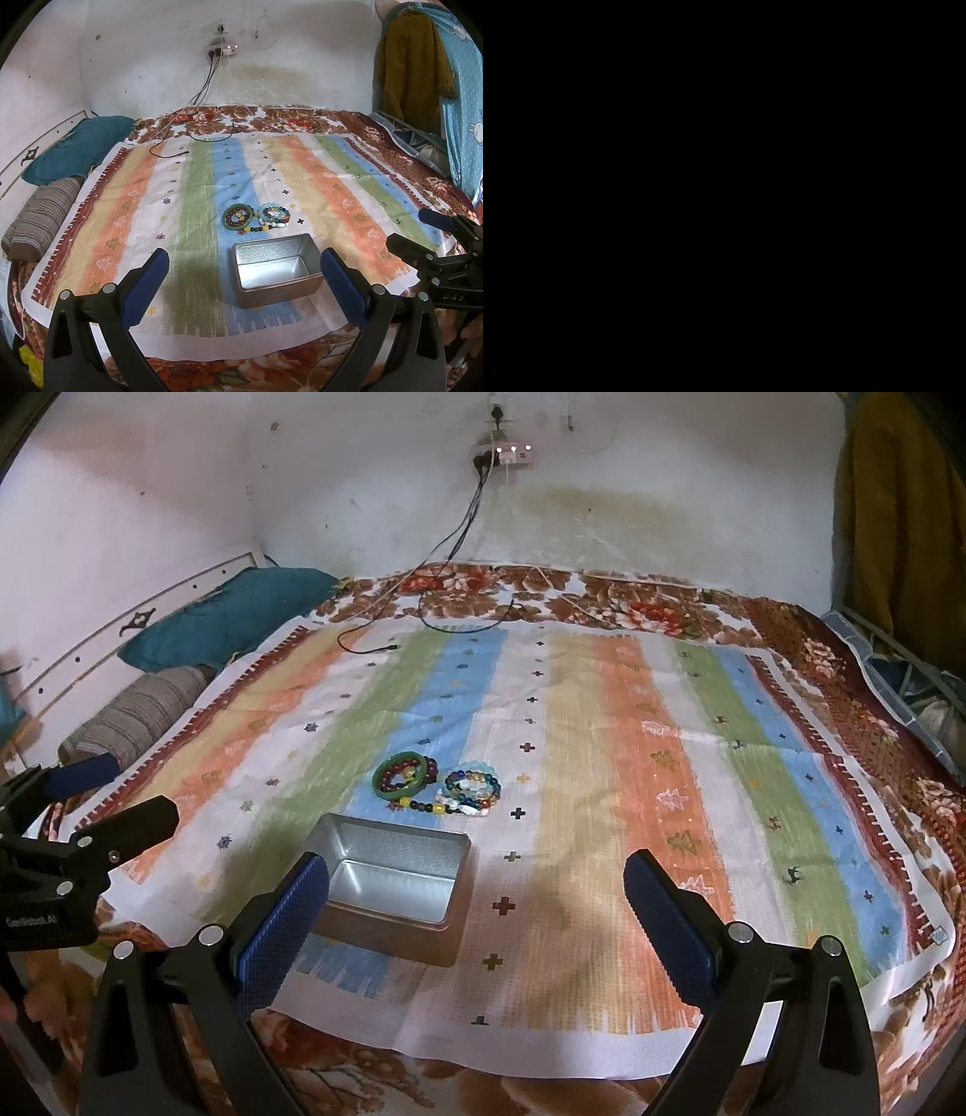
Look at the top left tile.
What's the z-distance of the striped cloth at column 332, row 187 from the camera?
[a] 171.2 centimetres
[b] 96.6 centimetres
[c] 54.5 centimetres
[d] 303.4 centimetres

c

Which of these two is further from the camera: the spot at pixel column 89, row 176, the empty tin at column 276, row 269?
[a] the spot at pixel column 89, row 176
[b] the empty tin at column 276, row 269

a

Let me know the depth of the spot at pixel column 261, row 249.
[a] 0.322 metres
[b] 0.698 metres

a

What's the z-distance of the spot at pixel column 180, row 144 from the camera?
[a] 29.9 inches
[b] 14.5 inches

a

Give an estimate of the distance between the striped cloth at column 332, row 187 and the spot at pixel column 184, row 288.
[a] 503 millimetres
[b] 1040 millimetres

a

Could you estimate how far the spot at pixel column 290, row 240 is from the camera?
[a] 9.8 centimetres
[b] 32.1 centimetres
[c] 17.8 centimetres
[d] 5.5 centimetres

b

